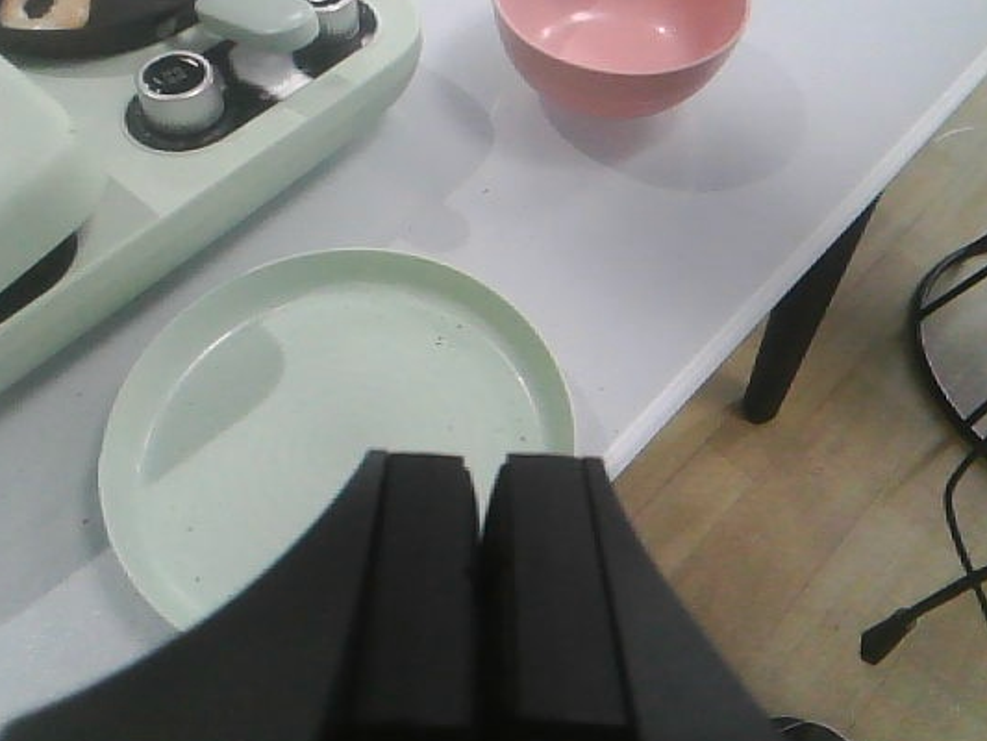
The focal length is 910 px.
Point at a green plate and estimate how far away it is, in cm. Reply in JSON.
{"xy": [323, 358], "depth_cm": 39.9}
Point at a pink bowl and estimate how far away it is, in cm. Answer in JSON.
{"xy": [619, 10], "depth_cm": 53.4}
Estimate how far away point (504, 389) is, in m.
0.39
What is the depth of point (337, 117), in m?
0.43
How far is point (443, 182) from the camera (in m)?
0.47
